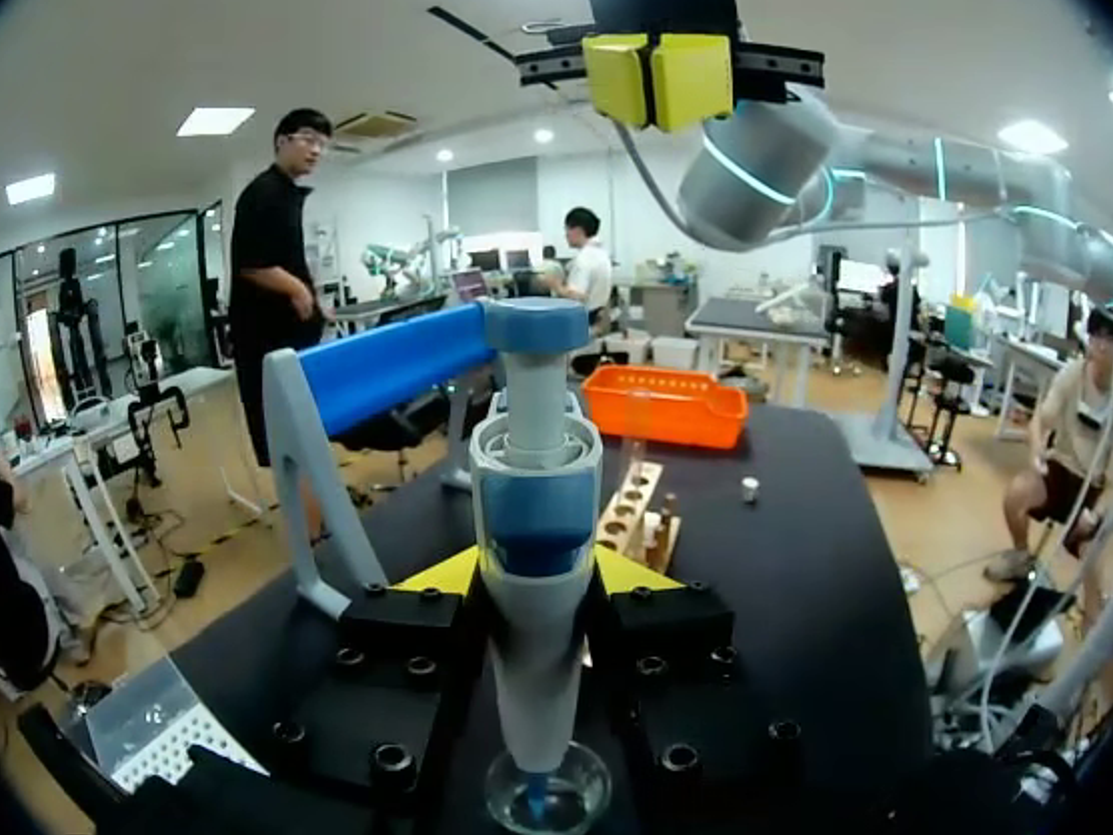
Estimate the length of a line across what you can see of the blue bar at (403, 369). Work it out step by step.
True span ≈ 6.7 cm
Edges: (388, 327), (413, 397)
Span in pixels = √((413 − 388)² + (397 − 327)²) = 74 px
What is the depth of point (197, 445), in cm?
253.9
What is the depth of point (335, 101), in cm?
278.8
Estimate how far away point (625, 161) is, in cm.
495.4
